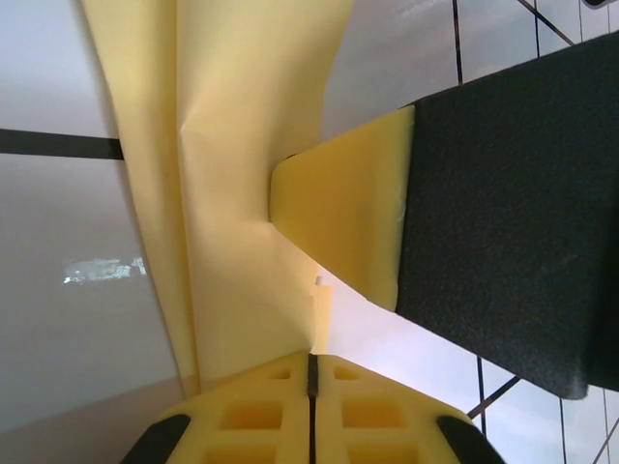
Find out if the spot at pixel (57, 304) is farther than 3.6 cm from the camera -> Yes
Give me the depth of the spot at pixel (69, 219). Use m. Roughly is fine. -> 0.07 m
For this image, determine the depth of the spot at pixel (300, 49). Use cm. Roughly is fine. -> 10 cm
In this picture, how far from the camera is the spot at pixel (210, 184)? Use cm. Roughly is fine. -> 8 cm
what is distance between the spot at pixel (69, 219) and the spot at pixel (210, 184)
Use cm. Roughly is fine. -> 3 cm
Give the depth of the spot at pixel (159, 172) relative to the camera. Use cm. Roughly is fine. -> 8 cm
